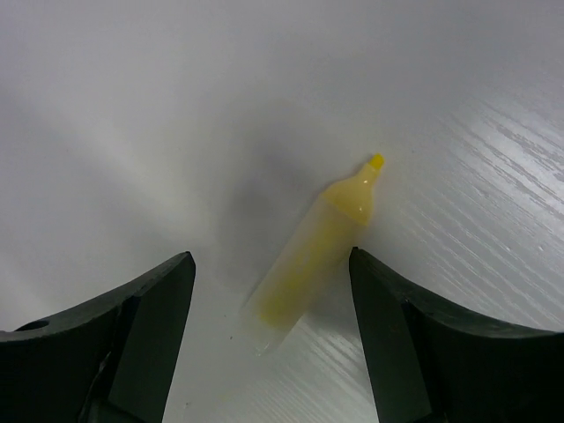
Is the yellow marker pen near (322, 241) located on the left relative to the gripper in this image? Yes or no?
No

